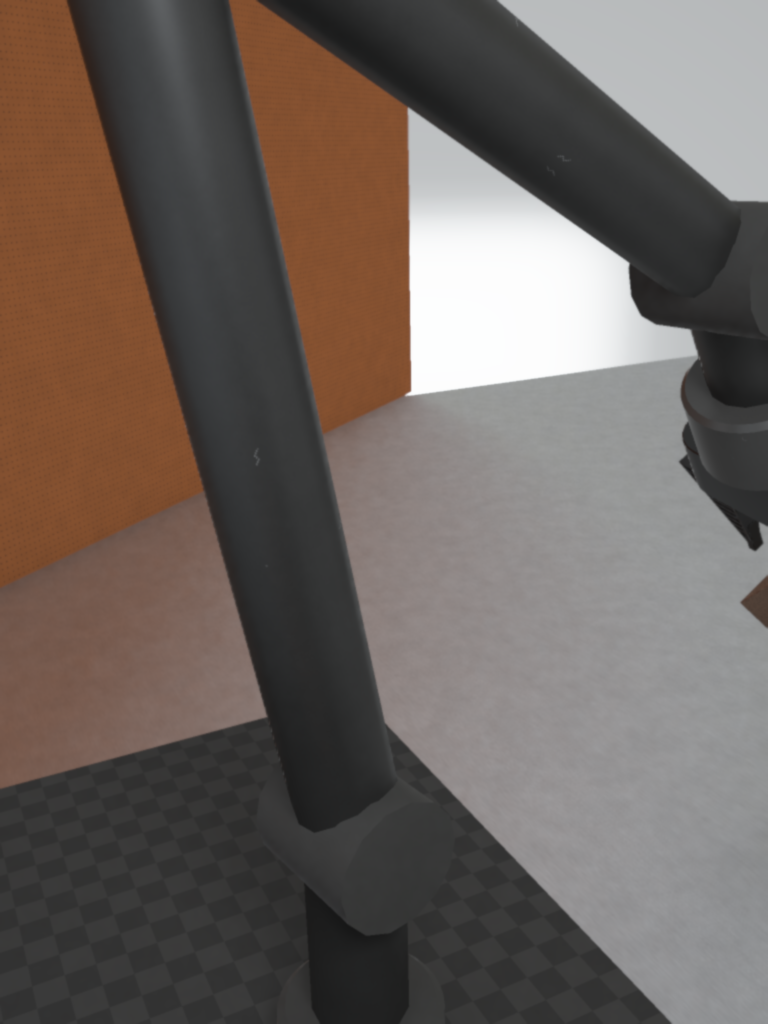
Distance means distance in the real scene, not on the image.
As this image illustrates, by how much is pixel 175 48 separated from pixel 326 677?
0.21 m

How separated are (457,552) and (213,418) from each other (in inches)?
110.42

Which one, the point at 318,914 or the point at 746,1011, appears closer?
the point at 318,914

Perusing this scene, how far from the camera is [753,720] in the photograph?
2169 millimetres

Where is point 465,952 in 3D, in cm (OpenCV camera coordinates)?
(4.4, 23.5, 53.8)

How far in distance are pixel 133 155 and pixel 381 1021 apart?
0.37m

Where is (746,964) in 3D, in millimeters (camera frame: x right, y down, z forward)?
(548, 684, 1525)

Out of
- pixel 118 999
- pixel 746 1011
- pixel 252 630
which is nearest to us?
pixel 252 630

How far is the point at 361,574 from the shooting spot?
9.743ft

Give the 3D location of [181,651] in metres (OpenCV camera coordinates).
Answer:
(-0.509, 0.351, 2.534)

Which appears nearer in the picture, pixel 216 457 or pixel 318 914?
pixel 216 457

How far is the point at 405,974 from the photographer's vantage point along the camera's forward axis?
452mm

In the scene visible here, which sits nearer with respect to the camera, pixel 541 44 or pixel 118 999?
pixel 541 44

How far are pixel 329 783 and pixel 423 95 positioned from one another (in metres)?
0.26

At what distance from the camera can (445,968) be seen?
528 mm

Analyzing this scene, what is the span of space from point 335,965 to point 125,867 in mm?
223

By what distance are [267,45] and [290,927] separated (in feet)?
12.25

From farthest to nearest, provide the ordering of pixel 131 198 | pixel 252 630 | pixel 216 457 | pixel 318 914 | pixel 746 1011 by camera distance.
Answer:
1. pixel 746 1011
2. pixel 318 914
3. pixel 252 630
4. pixel 216 457
5. pixel 131 198

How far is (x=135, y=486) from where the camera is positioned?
3.40 metres

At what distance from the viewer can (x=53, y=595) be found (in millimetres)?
2879

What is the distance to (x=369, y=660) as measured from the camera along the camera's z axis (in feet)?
1.30

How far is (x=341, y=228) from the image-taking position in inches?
171.76

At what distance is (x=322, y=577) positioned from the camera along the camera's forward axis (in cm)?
35.9
